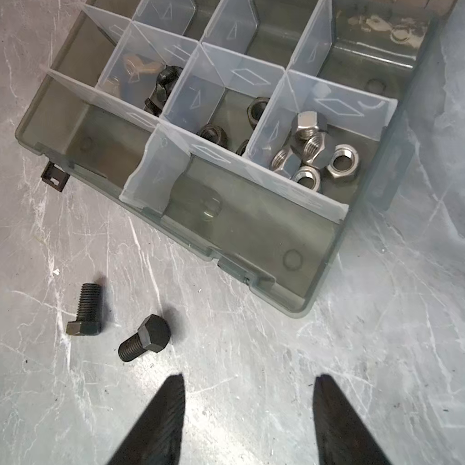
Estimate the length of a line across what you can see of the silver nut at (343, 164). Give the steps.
Actual size ≈ 2.6 cm
Edges: (336, 180), (352, 146)
Size in pixels = √((352 - 336)² + (180 - 146)²) = 38 px
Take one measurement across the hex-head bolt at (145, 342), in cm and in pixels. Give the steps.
Actual size ≈ 4.3 cm
Edges: (127, 361), (165, 322)
Size in pixels = √((165 - 127)² + (361 - 322)²) = 54 px
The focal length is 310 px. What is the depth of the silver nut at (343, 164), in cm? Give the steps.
Distance from the camera = focal length × actual size / size in pixels = 310 × 2.6 / 38 = 21.2 cm
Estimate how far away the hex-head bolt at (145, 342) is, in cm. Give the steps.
Distance from the camera = focal length × actual size / size in pixels = 310 × 4.3 / 54 = 24.7 cm
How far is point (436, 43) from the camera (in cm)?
23.5
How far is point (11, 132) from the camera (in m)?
0.359
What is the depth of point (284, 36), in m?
0.271
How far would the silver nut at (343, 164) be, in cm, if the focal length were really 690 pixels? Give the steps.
Distance from the camera = focal length × actual size / size in pixels = 690 × 2.6 / 38 = 47.2 cm
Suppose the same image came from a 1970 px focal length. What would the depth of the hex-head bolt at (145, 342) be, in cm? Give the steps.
Distance from the camera = focal length × actual size / size in pixels = 1970 × 4.3 / 54 = 156.9 cm
